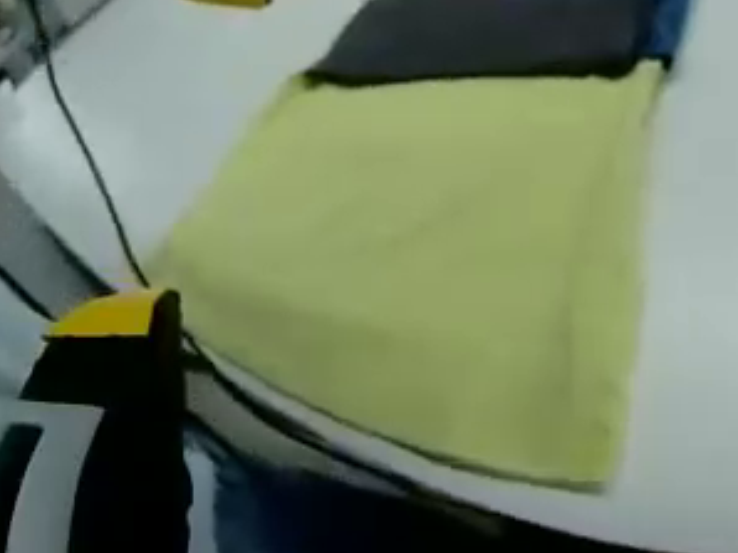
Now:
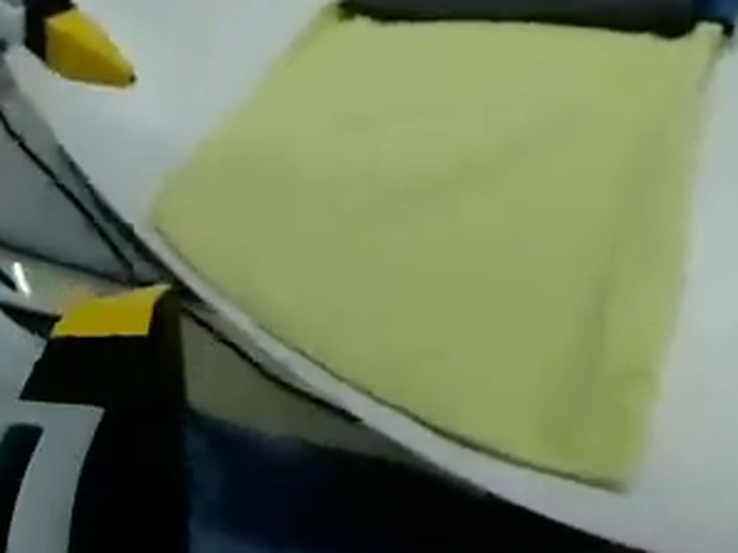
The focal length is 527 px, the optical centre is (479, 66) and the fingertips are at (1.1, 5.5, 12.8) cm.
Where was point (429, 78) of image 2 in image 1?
[393, 137]
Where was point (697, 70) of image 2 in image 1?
[641, 105]
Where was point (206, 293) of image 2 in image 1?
[205, 351]
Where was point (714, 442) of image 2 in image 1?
[687, 440]
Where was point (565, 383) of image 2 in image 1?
[539, 399]
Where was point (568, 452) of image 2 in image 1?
[546, 462]
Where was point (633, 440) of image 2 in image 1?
[608, 445]
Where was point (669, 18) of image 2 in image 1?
[612, 60]
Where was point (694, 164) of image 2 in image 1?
[644, 192]
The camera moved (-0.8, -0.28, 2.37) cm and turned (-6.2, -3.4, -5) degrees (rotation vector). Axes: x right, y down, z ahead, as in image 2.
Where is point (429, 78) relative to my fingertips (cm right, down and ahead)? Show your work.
Match in image 1: (393, 137)
Lens distortion: small
Without the rotation = (393, 137) rotated by (6.2, 3.4, 5) degrees = (422, 73)
Parallax in x = 422 − 429 = -7 px, too small to triangulate
Depth ≈ 35.6 cm
Right of the camera = (x − centre x) × depth / focal length = (429 − 479) × 35.6 / 527 = -3.4 cm
Down from the camera = (y − centre y) × depth / focal length = (78 − 66) × 35.6 / 527 = 0.8 cm
From the fingertips = (right, down, depth) − fingertips = (-3.4, 0.8, 35.6) − (1.1, 5.5, 12.8) = (-4.5, -4.7, 22.8) cm
Between the fingers? no
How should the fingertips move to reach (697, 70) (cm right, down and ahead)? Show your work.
Match in image 1: (641, 105)
Lens distortion: too large to triangulate
Depth ≈ 26.9 cm
Right of the camera ≈ 11.8 cm
Down from the camera ≈ 0.2 cm
From the fingertips = (right, down, depth) − fingertips = (11.8, 0.2, 26.9) − (1.1, 5.5, 12.8) = (10.7, -5.3, 14.1) cm
Between the fingers? no
